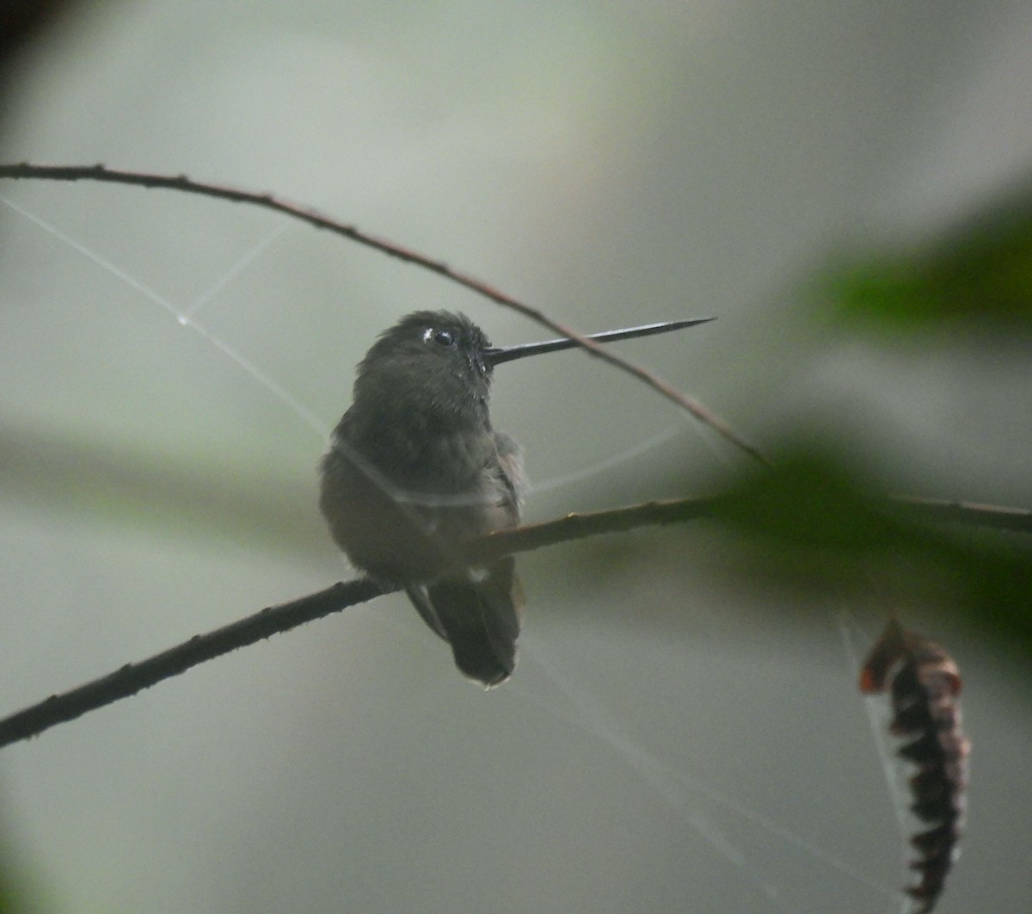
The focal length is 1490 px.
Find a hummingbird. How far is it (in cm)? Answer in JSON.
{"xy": [437, 478], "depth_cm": 20.8}
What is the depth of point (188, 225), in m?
0.235
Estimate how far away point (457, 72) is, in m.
0.249
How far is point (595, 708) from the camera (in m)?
0.212
